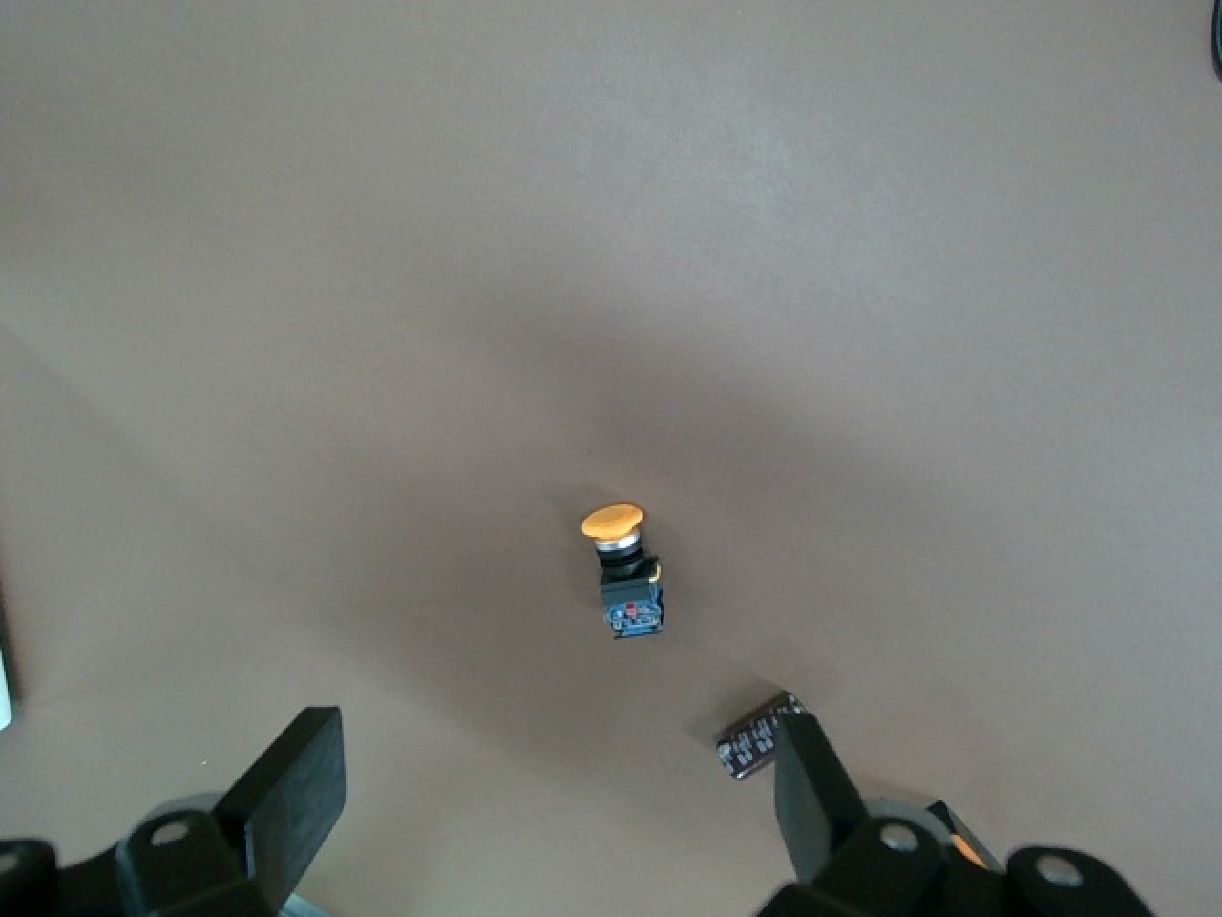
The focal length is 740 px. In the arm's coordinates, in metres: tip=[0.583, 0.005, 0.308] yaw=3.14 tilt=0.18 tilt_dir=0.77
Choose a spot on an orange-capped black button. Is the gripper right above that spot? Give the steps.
Orange-capped black button: at (623, 564)
Going straight down, the gripper lands at: (657, 438)
Gap right in the picture: about -0.020 m
Gap up in the picture: about -0.075 m
Picture right, in the arm's axes = (cos(yaw), sin(yaw)) = (cos(3.14), sin(3.14)) = (-1.000, 0.002)
Picture up, in the arm's axes = (-sin(yaw), cos(yaw)) = (-0.002, -1.000)
Move = gap right * picture right + gap up * picture up = -0.020 * (-1.000, 0.002) + (-0.075) * (-0.002, -1.000) = (0.020, 0.075) m
New position = tip + move = (0.583, 0.005) + (0.020, 0.075) = (0.603, 0.080) m
Distance to move = sqrt(0.020^2 + 0.075^2) = 0.078 m
Lined up (within 0.02 m)? 0.078 >= 0.02, so no
